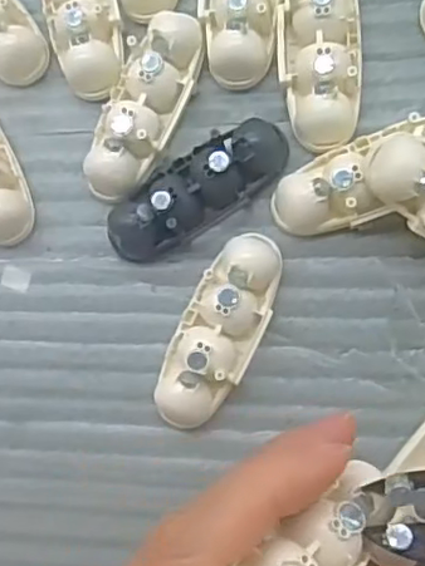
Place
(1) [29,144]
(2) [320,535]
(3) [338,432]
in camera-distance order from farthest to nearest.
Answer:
(1) [29,144], (3) [338,432], (2) [320,535]

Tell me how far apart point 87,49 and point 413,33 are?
103 millimetres

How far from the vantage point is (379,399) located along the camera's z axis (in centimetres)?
22.8

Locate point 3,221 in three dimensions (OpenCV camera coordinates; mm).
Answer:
(-69, -20, 239)

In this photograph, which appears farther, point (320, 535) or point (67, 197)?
point (67, 197)

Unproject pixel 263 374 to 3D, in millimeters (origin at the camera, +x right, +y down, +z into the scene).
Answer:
(16, 29, 232)

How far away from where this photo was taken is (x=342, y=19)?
0.231m

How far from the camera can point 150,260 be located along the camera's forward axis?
0.794 ft

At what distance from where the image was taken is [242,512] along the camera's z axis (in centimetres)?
15.0

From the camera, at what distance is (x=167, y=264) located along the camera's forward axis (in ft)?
0.794

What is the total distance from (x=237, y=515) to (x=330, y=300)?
98mm

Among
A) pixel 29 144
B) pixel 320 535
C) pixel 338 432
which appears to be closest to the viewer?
pixel 320 535

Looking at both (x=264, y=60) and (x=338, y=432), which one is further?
(x=264, y=60)

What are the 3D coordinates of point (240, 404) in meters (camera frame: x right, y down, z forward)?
(0.009, 0.039, 0.233)

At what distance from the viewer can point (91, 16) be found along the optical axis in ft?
0.779

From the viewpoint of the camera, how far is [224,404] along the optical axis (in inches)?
9.16

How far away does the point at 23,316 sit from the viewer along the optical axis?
0.803ft

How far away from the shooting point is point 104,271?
0.243m

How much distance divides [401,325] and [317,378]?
1.18 inches

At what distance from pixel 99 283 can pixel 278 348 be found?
0.204ft

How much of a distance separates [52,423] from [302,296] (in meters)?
0.092

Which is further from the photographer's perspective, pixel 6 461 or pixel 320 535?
pixel 6 461

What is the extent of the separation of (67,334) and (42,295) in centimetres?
1.6
